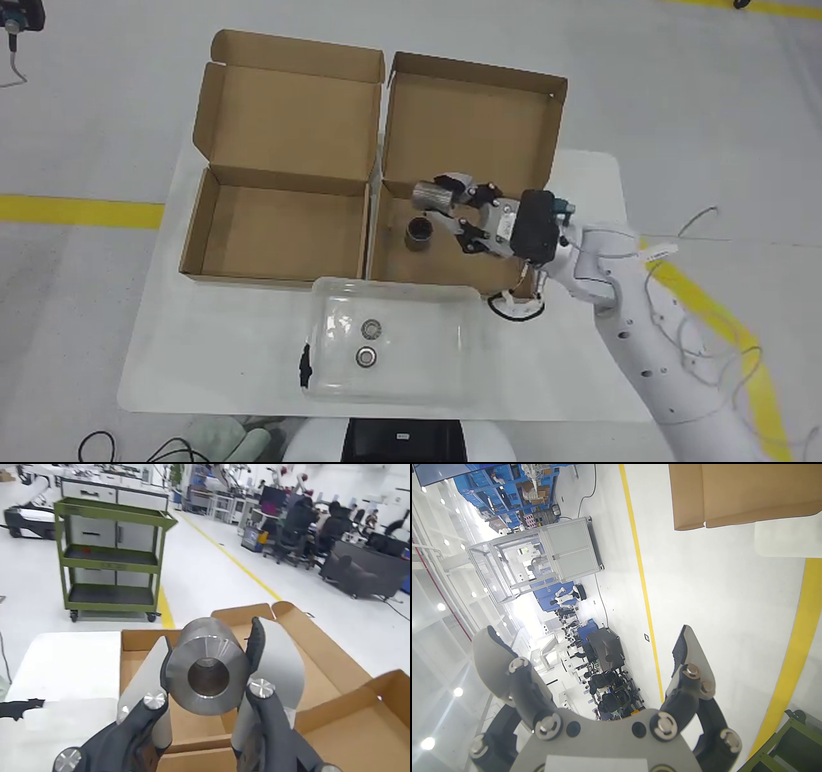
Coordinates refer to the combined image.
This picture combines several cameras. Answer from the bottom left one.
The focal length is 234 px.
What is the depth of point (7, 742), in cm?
37.8
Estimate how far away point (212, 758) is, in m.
0.355
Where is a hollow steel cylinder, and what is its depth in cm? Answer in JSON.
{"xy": [207, 675], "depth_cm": 11.1}
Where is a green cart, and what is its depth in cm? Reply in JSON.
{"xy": [110, 566], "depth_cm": 151.9}
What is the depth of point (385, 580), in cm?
307.7
